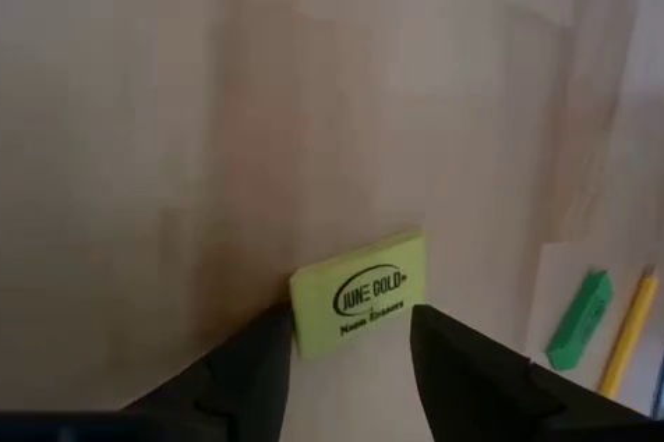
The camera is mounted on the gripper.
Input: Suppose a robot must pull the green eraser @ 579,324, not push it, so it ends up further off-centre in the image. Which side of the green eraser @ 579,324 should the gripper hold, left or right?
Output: Right.
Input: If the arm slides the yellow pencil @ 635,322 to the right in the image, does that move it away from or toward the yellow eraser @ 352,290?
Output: Away from.
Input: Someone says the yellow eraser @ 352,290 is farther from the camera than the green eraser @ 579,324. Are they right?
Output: No.
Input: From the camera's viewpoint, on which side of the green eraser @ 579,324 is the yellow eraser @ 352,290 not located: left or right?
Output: Right.
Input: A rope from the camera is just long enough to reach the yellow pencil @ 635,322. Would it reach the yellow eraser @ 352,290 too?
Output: Yes.
